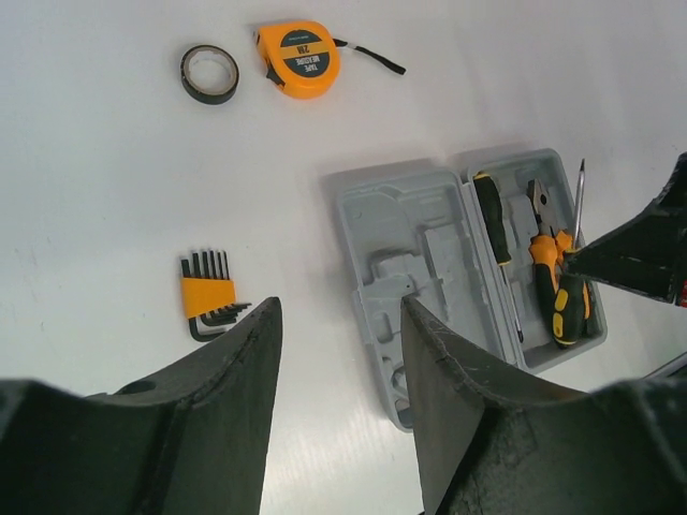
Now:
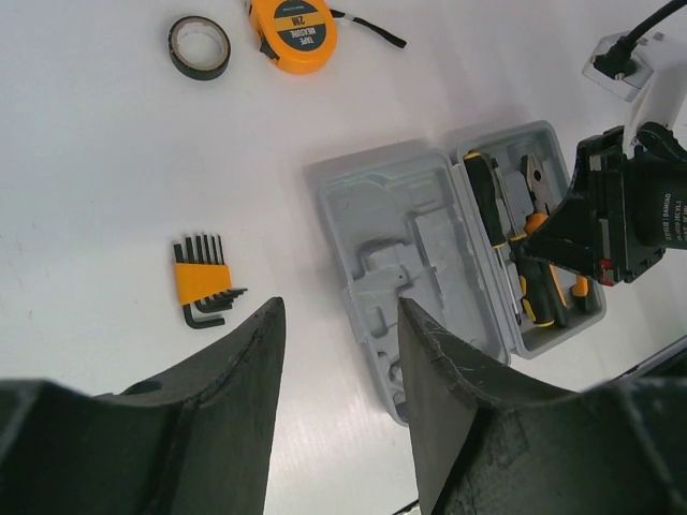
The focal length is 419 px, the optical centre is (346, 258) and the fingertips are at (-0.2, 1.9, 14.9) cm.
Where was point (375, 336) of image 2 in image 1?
[380, 341]
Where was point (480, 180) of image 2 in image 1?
[488, 200]
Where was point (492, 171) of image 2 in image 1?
[500, 192]
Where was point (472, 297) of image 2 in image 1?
[476, 311]
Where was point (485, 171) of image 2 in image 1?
[494, 191]
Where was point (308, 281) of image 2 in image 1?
[319, 286]
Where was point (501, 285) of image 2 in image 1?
[505, 301]
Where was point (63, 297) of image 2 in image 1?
[74, 310]
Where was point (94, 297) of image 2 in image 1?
[103, 310]
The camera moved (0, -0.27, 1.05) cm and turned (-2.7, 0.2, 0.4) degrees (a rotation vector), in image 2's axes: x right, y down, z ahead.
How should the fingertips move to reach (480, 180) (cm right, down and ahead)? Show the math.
Same point in image 1: (488, 200)
Lens distortion: small
With the camera's turn undone = (488, 200) rotated by (2.7, -0.2, -0.4) degrees = (487, 179)
Parallax in x = 487 − 480 = 7 px, too small to triangulate
Depth by eye ≈ 35.9 cm
Right of the camera = (x − centre x) × depth ÷ focal length = (480 − 346) × 35.9 ÷ 419 = 11.5 cm
Down from the camera = (y − centre y) × depth ÷ focal length = (180 − 258) × 35.9 ÷ 419 = -6.7 cm
Offset = (right, down, depth) − fingertips = (11.5, -6.7, 35.9) − (-0.2, 1.9, 14.9) = (11.7, -8.6, 21.0) cm
Would closing now pinch that exact spot? no
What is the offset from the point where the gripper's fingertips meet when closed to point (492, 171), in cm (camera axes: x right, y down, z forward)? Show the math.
Same point in image 1: (500, 192)
Lens distortion: small
With the camera's turn undone = (500, 192) rotated by (2.7, -0.2, -0.4) degrees = (499, 171)
Parallax in x = 499 − 492 = 7 px, too small to triangulate
Depth by eye ≈ 36.3 cm
Right of the camera = (x − centre x) × depth ÷ focal length = (492 − 346) × 36.3 ÷ 419 = 12.6 cm
Down from the camera = (y − centre y) × depth ÷ focal length = (171 − 258) × 36.3 ÷ 419 = -7.5 cm
Offset = (right, down, depth) − fingertips = (12.6, -7.5, 36.3) − (-0.2, 1.9, 14.9) = (12.8, -9.4, 21.4) cm
Would closing now pinch that exact spot? no
